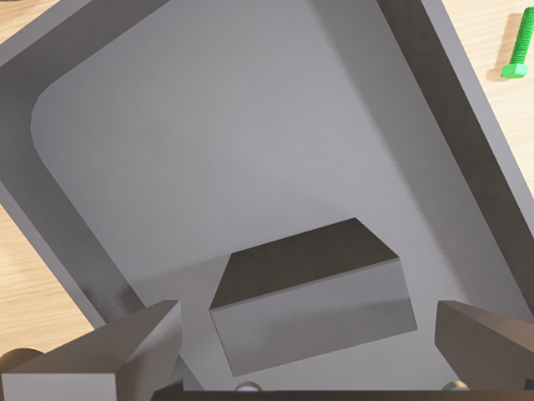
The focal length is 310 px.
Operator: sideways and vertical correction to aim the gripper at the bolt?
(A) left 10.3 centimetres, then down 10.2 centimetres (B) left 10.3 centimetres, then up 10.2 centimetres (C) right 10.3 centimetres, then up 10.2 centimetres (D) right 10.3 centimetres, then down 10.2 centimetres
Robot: C
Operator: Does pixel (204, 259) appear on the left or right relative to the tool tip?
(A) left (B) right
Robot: A
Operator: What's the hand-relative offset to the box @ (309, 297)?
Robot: Right 0.1 centimetres, then up 0.5 centimetres, then forward 0.7 centimetres.
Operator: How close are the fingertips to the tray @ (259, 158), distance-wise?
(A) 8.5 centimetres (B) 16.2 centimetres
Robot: A
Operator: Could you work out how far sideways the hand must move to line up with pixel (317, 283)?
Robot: Right 0.4 centimetres.
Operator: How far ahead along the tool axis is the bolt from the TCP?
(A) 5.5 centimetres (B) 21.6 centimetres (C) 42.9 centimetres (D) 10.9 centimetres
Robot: A
